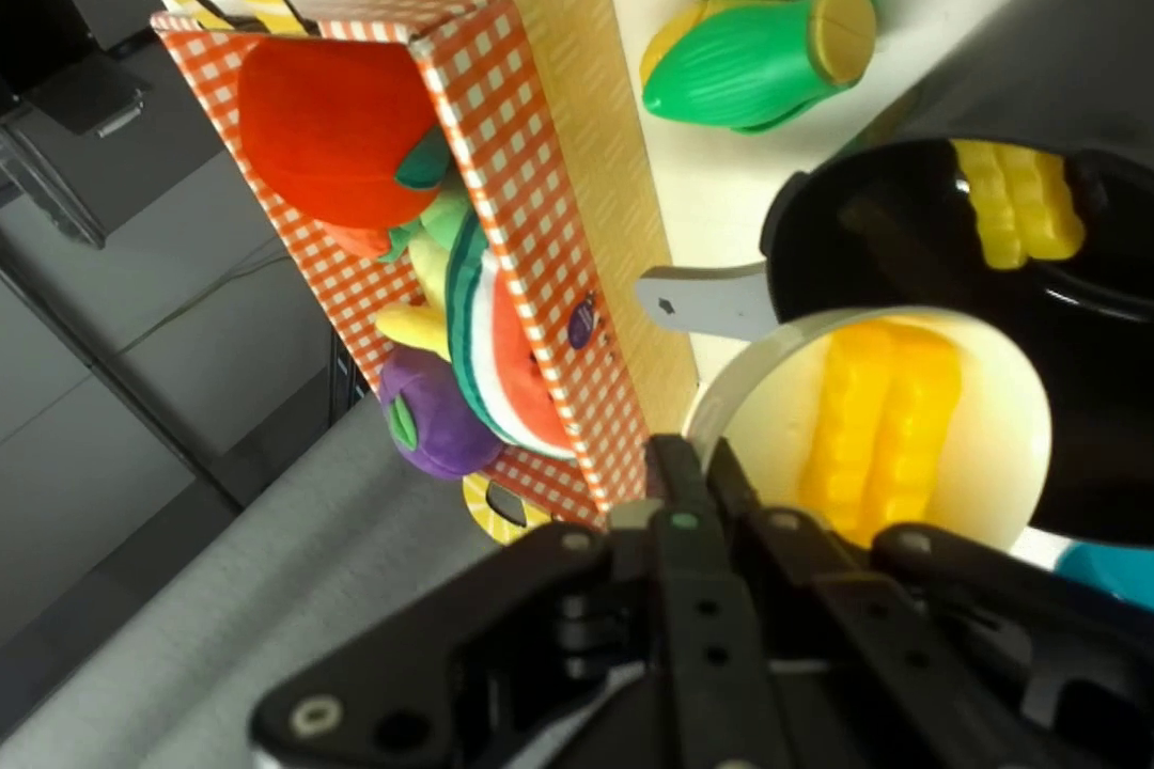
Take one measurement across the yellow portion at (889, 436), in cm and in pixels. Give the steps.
Real size ≈ 2.9 cm
Endpoints: (817, 421), (943, 448)
Size in pixels = √((943 − 817)² + (448 − 421)²) = 129 px
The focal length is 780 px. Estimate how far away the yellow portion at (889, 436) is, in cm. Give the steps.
Distance = focal length × real size ÷ size in pixels = 780 × 2.9 ÷ 129 = 17.5 cm
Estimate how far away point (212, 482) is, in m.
2.69
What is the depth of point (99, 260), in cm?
222.1
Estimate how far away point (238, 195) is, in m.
2.40
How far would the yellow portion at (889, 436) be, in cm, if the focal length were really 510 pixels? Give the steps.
Distance = focal length × real size ÷ size in pixels = 510 × 2.9 ÷ 129 = 11.5 cm
